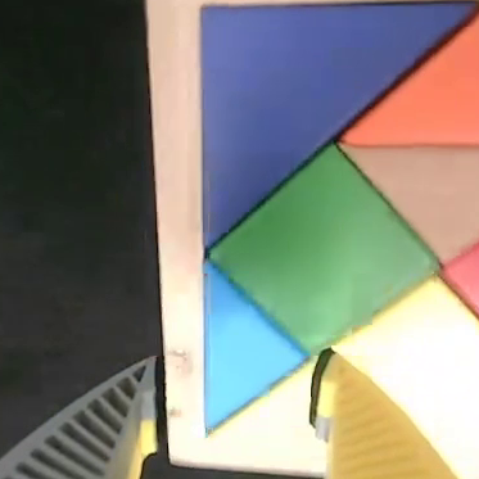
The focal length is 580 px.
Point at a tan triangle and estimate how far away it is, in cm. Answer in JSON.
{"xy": [465, 191], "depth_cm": 12.3}
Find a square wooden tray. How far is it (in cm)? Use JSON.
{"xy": [171, 179], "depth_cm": 13.2}
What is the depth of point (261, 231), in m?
0.134
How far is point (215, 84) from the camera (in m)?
0.121
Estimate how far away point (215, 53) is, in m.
0.119
